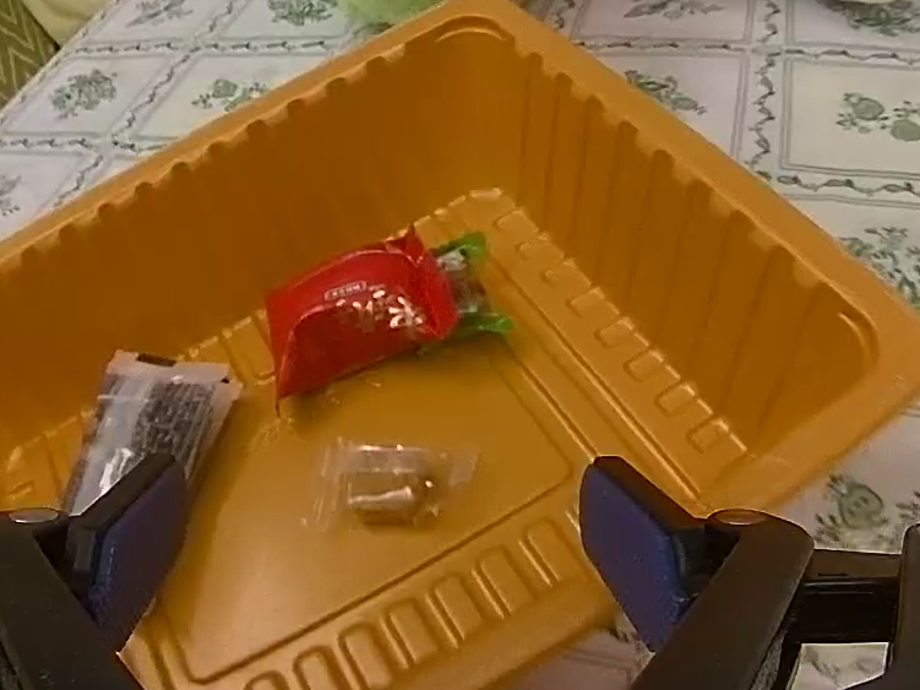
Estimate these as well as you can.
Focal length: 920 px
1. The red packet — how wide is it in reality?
That'd be about 1.4 inches.
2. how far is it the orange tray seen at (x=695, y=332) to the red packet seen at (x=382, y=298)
I'd say 3.7 inches.
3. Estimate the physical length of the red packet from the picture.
Estimated 2.3 inches.
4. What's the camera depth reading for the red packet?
Looks like 11.1 inches.
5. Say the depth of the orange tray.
10.0 inches from the camera.
